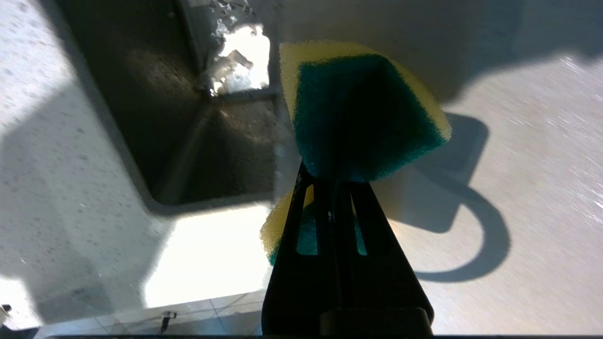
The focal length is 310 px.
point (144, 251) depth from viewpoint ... 24 cm.
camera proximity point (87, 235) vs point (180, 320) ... Point (87, 235).
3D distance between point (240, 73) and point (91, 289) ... 27 cm.
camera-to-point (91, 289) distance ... 26 cm.
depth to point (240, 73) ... 38 cm.
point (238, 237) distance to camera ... 25 cm.
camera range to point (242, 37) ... 36 cm.
